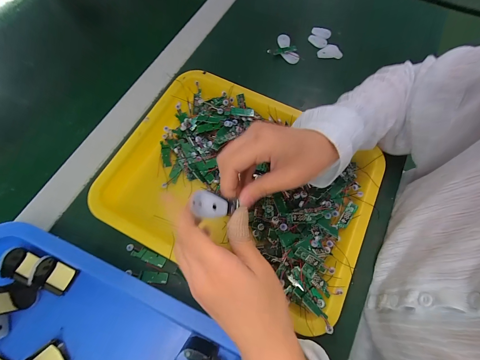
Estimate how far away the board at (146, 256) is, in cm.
29.2
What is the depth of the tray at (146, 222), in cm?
31.0
